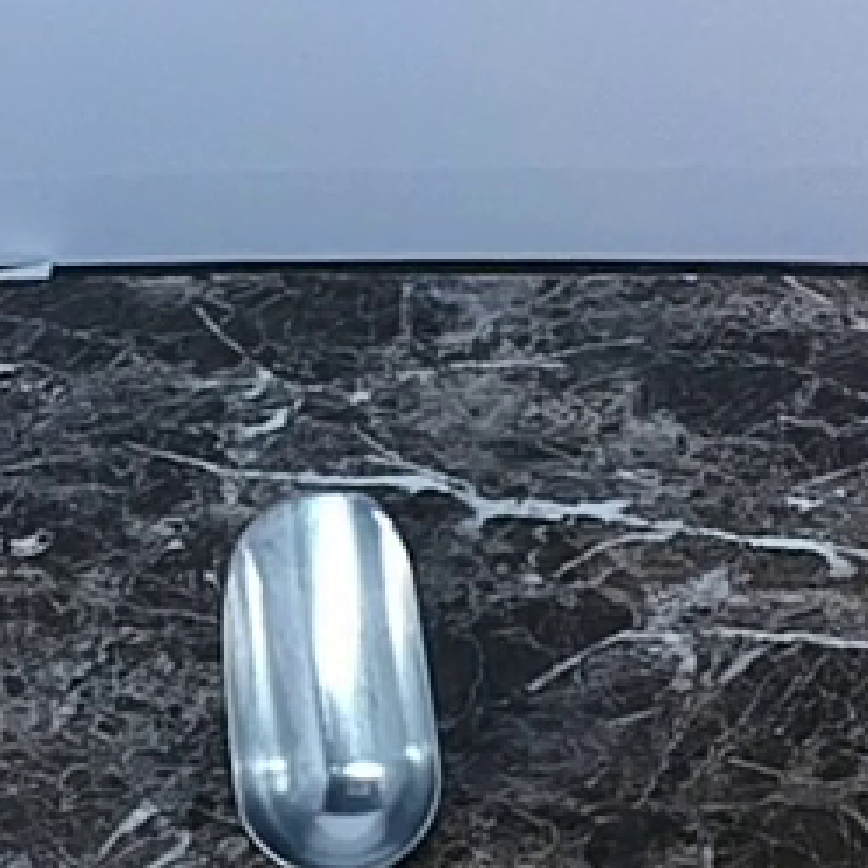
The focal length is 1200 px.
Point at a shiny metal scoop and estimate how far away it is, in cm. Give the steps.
Pixel: (327, 694)
Opposite edges: (239, 811), (437, 793)
Apparent span = √((437 − 239)² + (811 − 793)²) = 199 px
Physical span ≈ 5.4 cm
Depth = focal length × physical span / apparent span = 1200 × 5.4 / 199 = 32.6 cm
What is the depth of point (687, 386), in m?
0.48
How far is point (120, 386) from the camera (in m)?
0.50
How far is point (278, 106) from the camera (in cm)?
53.8
